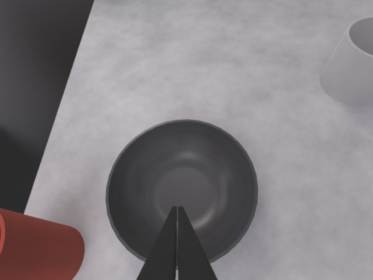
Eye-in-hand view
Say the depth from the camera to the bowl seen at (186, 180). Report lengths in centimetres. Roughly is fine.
27 centimetres

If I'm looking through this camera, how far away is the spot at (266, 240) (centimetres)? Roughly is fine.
23 centimetres

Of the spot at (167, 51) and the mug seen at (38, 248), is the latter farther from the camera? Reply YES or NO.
NO

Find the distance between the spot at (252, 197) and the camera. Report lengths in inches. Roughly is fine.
8 inches

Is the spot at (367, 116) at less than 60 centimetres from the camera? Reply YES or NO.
YES

